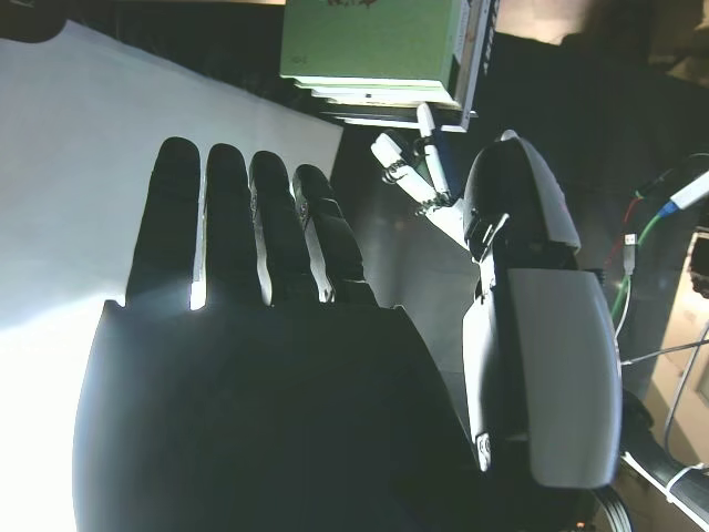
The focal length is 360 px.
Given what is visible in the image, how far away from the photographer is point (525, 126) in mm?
939

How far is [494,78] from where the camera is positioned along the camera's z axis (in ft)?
3.00
